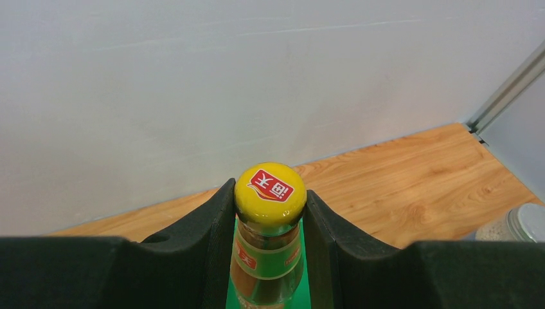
Question: For my lab report, what is the width of the yellow cap @ column 269, row 187, in cm? Round it. Just the number.
Answer: 3

Question: What's the distance to the yellow-capped sauce bottle @ column 267, row 265 from the camera position, in cm? Round it. Just the number.
Answer: 15

